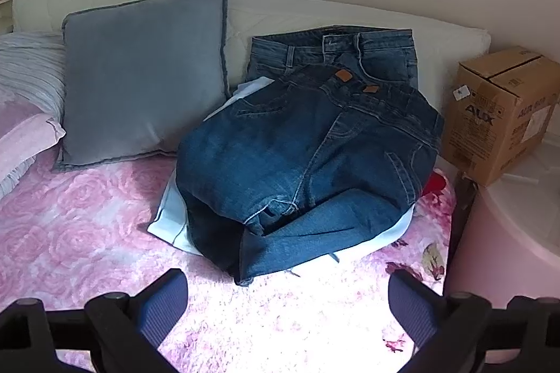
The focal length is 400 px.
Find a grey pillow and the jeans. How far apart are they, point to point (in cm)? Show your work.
Grey pillow: at (144, 64), depth ≈ 79.4 cm
Jeans: at (315, 163), depth ≈ 62.4 cm
Offset across the image ≈ 41.4 cm
Depth offset = 79.4 - 62.4 = 17.0 cm
Straight-line distance = √(offset across the image² + depth offset²) = √(41.4² + 17.0²) = 44.8 cm
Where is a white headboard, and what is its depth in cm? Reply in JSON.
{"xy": [40, 8], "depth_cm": 105.1}
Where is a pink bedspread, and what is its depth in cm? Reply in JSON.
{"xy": [67, 238], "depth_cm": 67.2}
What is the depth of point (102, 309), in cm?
8.6
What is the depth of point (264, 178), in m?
0.604
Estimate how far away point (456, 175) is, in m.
0.884
